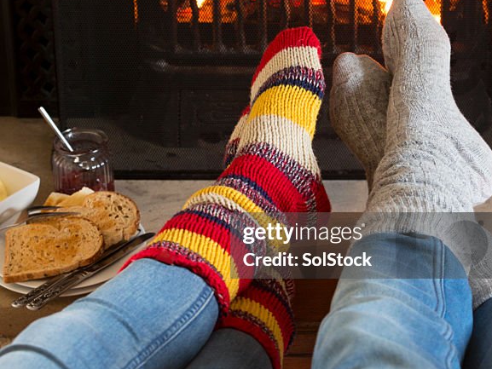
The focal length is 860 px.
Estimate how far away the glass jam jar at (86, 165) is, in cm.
124.4
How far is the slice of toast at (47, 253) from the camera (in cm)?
100.6
